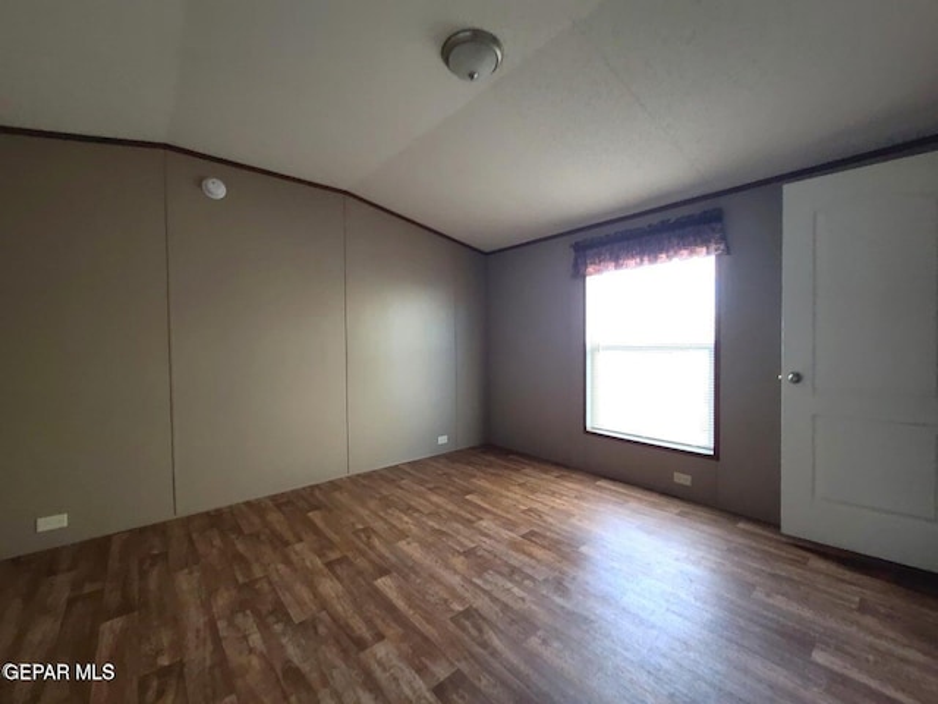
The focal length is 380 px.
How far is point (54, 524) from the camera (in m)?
2.246
